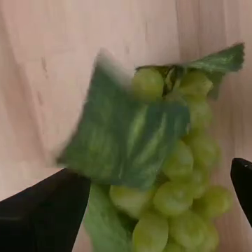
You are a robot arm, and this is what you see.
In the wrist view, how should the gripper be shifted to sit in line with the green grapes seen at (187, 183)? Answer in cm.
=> 0.9 right and 0.2 down
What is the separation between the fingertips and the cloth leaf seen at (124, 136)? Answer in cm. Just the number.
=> 3.5
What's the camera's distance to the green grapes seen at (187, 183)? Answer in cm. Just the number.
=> 9.9
